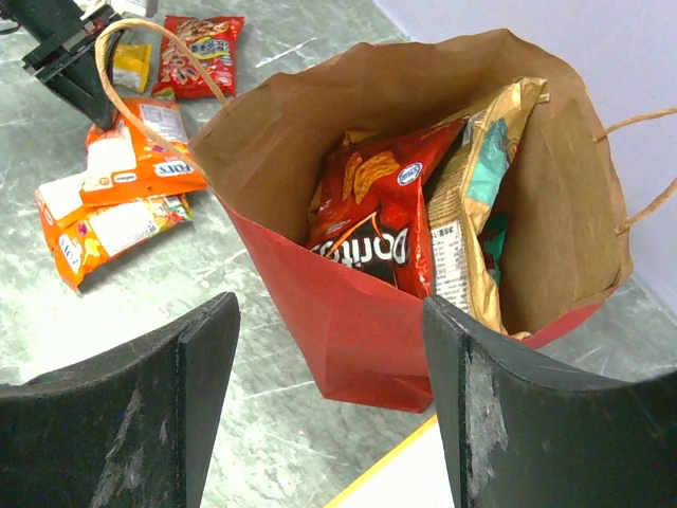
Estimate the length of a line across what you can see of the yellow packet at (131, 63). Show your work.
Actual span ≈ 5.9 cm
Opposite edges: (129, 88), (133, 45)
Span in pixels = √((133 - 129)² + (88 - 45)²) = 43 px
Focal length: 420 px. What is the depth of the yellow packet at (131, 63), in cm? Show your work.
Depth = focal length · actual span / span in pixels = 420 · 5.9 / 43 = 57.6 cm
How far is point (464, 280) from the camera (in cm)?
28.9
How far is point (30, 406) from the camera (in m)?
0.051
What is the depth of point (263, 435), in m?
0.447
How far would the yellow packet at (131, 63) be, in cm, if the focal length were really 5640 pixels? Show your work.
Depth = focal length · actual span / span in pixels = 5640 · 5.9 / 43 = 773.9 cm
